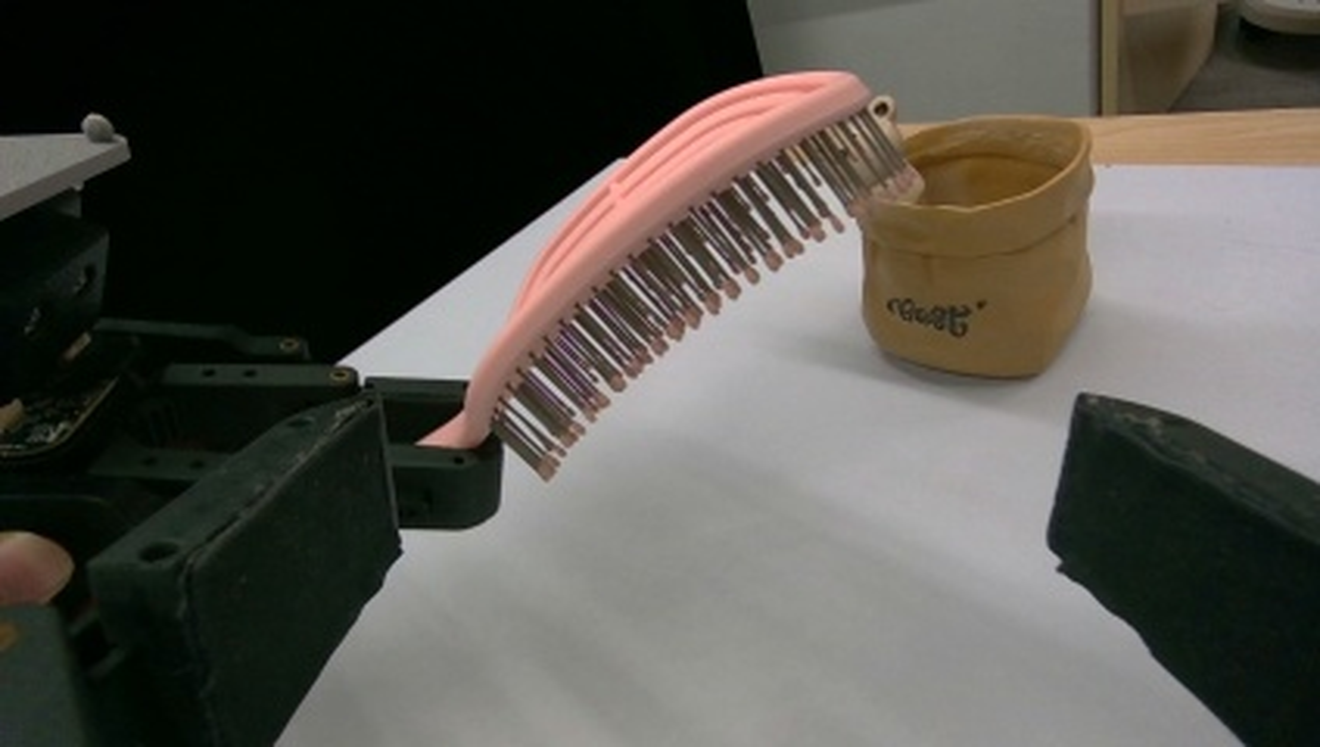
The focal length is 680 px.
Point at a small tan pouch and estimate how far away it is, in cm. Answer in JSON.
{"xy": [979, 247], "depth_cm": 22.1}
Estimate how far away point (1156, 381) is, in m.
0.231
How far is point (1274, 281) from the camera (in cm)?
24.5
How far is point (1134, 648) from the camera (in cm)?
17.2
